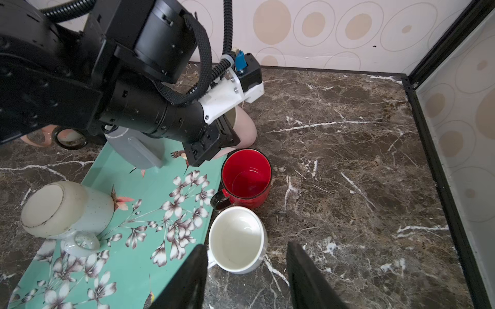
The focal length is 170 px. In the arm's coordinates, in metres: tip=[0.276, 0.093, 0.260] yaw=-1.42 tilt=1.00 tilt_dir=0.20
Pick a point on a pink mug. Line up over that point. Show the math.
Pink mug: at (245, 125)
Spot straight below the gripper: (256, 258)
Gap right in the picture ≈ -0.018 m
Gap up in the picture ≈ 0.218 m
Picture right, in the arm's axes = (cos(yaw), sin(yaw)) = (cos(-1.42), sin(-1.42)) = (0.150, -0.989)
Picture up, in the arm's axes = (-sin(yaw), cos(yaw)) = (0.989, 0.150)
Move = gap right × picture right + gap up × picture up = -0.018 × (0.150, -0.989) + 0.218 × (0.989, 0.150) = (0.213, 0.051) m
Target = tip + move = (0.276, 0.093) + (0.213, 0.051) = (0.489, 0.144) m
Length of the move = √(0.213² + 0.051²) = 0.219 m
Lined up before moving (within 0.02 m)? 0.219 ≥ 0.02, so no
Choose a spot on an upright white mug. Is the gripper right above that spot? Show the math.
Upright white mug: at (235, 238)
Spot straight below the gripper: (256, 258)
Gap right in the picture ≈ -0.031 m
Gap up in the picture ≈ 0.024 m
Picture right, in the arm's axes = (cos(yaw), sin(yaw)) = (cos(-1.42), sin(-1.42)) = (0.150, -0.989)
Picture up, in the arm's axes = (-sin(yaw), cos(yaw)) = (0.989, 0.150)
Move = gap right × picture right + gap up × picture up = -0.031 × (0.150, -0.989) + 0.024 × (0.989, 0.150) = (0.019, 0.034) m
Target = tip + move = (0.276, 0.093) + (0.019, 0.034) = (0.295, 0.127) m
Length of the move = √(0.019² + 0.034²) = 0.039 m
Lined up (within 0.02 m)? 0.039 ≥ 0.02, so no
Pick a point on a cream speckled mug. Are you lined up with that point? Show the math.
Cream speckled mug: at (67, 209)
Spot straight below the gripper: (256, 258)
Gap right in the picture ≈ -0.304 m
Gap up in the picture ≈ 0.060 m
Picture right, in the arm's axes = (cos(yaw), sin(yaw)) = (cos(-1.42), sin(-1.42)) = (0.150, -0.989)
Picture up, in the arm's axes = (-sin(yaw), cos(yaw)) = (0.989, 0.150)
Move = gap right × picture right + gap up × picture up = -0.304 × (0.150, -0.989) + 0.060 × (0.989, 0.150) = (0.014, 0.310) m
Target = tip + move = (0.276, 0.093) + (0.014, 0.310) = (0.290, 0.403) m
Length of the move = √(0.014² + 0.310²) = 0.310 m
Lined up (within 0.02 m)? 0.310 ≥ 0.02, so no
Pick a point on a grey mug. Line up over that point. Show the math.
Grey mug: at (137, 149)
Spot straight below the gripper: (256, 258)
Gap right in the picture ≈ -0.234 m
Gap up in the picture ≈ 0.173 m
Picture right, in the arm's axes = (cos(yaw), sin(yaw)) = (cos(-1.42), sin(-1.42)) = (0.150, -0.989)
Picture up, in the arm's axes = (-sin(yaw), cos(yaw)) = (0.989, 0.150)
Move = gap right × picture right + gap up × picture up = -0.234 × (0.150, -0.989) + 0.173 × (0.989, 0.150) = (0.136, 0.257) m
Target = tip + move = (0.276, 0.093) + (0.136, 0.257) = (0.412, 0.350) m
Length of the move = √(0.136² + 0.257²) = 0.291 m
Lined up before moving (within 0.02 m)? 0.291 ≥ 0.02, so no
